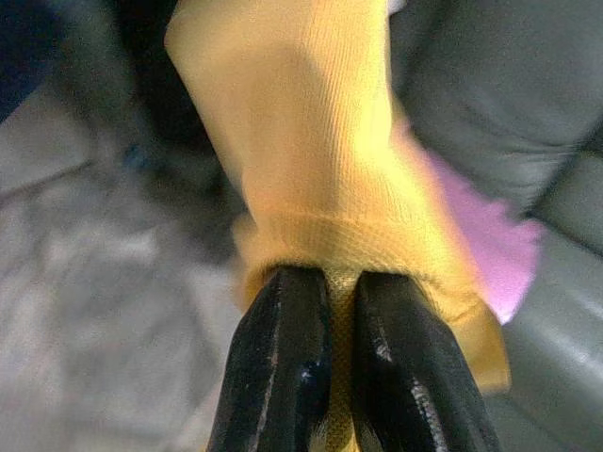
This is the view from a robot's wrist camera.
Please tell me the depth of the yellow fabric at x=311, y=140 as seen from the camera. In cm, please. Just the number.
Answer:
9.0
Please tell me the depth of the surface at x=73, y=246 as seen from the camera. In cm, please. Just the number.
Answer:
95.9
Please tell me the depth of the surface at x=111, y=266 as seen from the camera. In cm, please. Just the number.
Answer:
95.3
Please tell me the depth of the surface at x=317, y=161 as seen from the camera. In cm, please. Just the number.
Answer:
8.5
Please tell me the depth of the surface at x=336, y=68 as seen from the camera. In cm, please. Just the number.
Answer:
9.6
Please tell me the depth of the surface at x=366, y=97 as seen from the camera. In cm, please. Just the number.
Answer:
9.4
